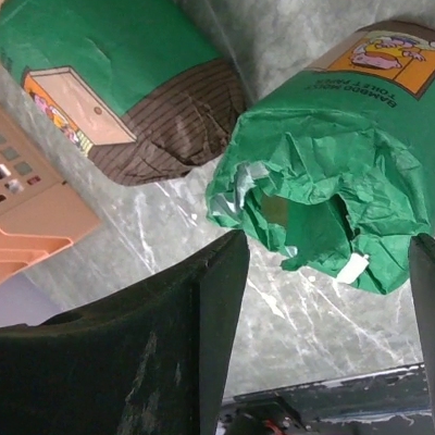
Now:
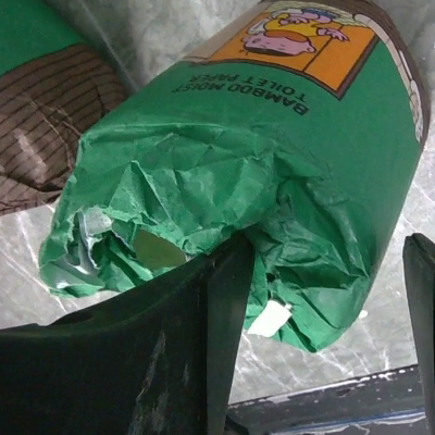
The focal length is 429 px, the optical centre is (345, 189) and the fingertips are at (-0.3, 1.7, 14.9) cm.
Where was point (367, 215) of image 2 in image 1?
[431, 181]
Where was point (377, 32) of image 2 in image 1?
out of view
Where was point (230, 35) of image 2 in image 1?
[338, 54]
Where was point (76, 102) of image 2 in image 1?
[216, 100]
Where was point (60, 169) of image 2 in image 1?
[198, 149]
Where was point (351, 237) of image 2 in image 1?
[420, 194]
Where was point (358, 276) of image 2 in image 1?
[422, 224]
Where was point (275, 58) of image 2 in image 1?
[374, 70]
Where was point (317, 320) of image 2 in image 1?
[389, 263]
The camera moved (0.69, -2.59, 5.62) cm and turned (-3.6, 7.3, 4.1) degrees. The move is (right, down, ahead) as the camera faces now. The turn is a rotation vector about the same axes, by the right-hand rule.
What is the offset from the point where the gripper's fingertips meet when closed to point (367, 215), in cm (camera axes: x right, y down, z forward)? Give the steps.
Match in image 1: (431, 181)
Lens distortion: small
Without the rotation = (431, 181) rotated by (3.6, -7.3, -4.1) degrees = (374, 150)
Shift in y = 150 - 215 = -65 px
Pixels from centre = 150 - 189 = -39 px
Depth = (focal length * move down - pixels from centre * move ahead) / shift = (429 * (-2.59) - (-39) * 5.62) / (-65) = (-1111.11 - (-219.18)) / (-65) = -891.93 / (-65) = 13.7 cm
Right of the camera = (x - centre x) * depth / focal length = (367 - 345) * 13.7 / 429 = 0.7 cm
Down from the camera = (y - centre y) * depth / focal length = (215 - 189) * 13.7 / 429 = 0.8 cm
Offset = (right, down, depth) - fingertips = (0.7, 0.8, 13.7) - (-0.3, 1.7, 14.9) = (1.0, -0.9, -1.2) cm
Between the fingers? maybe
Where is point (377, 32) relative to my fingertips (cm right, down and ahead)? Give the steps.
Match in image 1: out of view, so can't triangulate
Depth ~ 17.6 cm
Right of the camera = (x - centre x) * depth / focal length = (377 - 345) * 17.6 / 429 = 1.3 cm
Down from the camera = (y - centre y) * depth / focal length = (32 - 189) * 17.6 / 429 = -6.4 cm
Offset = (right, down, depth) - fingertips = (1.3, -6.4, 17.6) - (-0.3, 1.7, 14.9) = (1.6, -8.1, 2.7) cm
Between the fingers? no
